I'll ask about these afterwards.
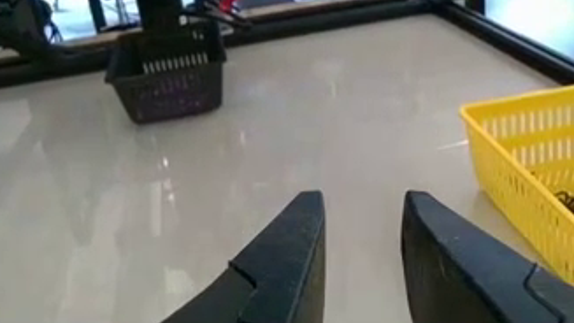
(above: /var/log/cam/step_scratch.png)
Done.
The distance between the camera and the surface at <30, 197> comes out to 0.476 metres.
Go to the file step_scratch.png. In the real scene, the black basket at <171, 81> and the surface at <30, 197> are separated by 0.162 metres, point to point.
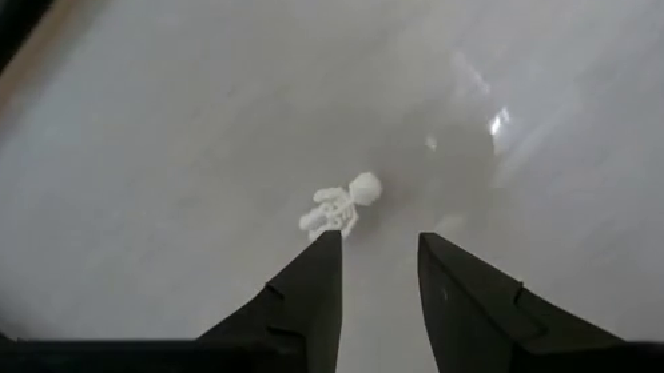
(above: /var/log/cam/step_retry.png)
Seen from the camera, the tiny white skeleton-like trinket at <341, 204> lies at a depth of 0.172 metres.
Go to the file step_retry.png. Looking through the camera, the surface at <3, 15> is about 0.163 metres away.
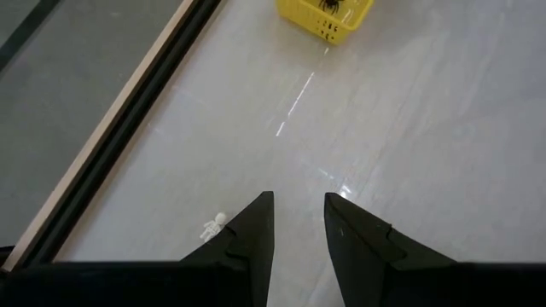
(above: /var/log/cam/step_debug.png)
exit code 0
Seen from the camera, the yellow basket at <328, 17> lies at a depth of 0.300 metres.
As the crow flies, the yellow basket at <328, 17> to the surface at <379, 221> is 0.280 metres.
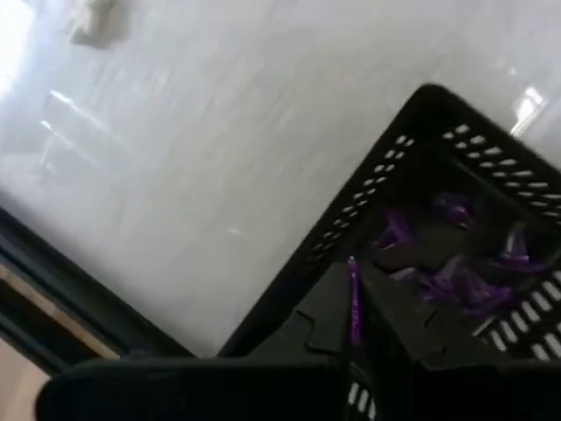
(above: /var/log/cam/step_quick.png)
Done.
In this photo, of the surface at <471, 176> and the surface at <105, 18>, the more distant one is the surface at <105, 18>.
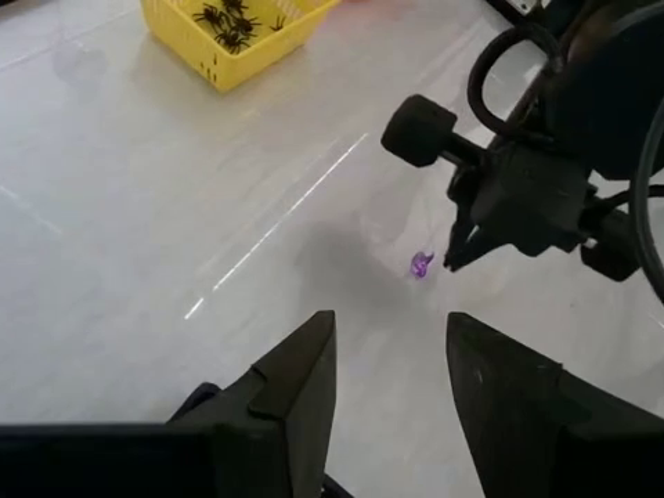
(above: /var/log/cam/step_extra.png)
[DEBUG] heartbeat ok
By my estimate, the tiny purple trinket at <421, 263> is 0.394 metres from the camera.
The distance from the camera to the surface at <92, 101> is 0.350 metres.
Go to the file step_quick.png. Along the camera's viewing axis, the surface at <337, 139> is 0.192 metres out.
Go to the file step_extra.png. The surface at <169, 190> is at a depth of 0.342 metres.
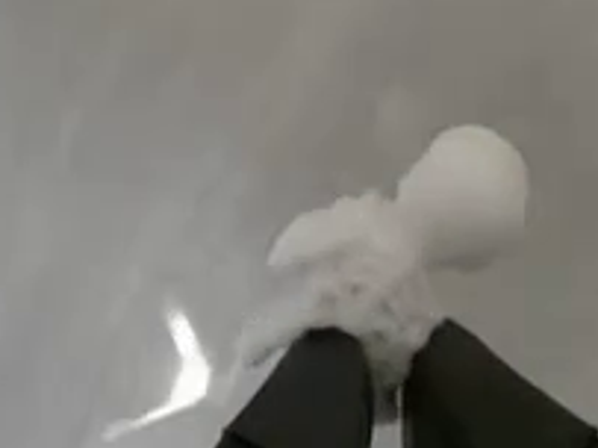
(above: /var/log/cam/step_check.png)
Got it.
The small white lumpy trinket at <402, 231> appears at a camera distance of 0.102 metres.
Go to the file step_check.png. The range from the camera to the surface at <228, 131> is 0.119 metres.
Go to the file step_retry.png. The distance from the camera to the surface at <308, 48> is 0.167 metres.
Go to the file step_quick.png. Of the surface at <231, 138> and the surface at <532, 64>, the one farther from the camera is the surface at <231, 138>.
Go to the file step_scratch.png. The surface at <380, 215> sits 0.371 metres from the camera.
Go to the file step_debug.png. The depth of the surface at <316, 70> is 0.345 metres.
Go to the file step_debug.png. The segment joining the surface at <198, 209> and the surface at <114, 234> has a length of 0.095 metres.
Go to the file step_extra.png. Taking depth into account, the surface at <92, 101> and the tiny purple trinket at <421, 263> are 0.293 metres apart.
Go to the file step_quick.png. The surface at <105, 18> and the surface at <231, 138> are 0.097 metres apart.
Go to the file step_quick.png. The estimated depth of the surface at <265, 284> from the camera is 0.224 metres.
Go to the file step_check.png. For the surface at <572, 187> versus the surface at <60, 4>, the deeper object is the surface at <572, 187>.
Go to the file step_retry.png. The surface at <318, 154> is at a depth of 0.175 metres.
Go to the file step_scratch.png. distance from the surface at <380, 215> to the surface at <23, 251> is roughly 0.243 metres
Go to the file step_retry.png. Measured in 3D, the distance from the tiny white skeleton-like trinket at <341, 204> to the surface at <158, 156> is 0.078 metres.
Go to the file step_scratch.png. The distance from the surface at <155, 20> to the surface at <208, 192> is 0.279 metres.
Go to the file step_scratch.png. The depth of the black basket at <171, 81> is 0.552 metres.
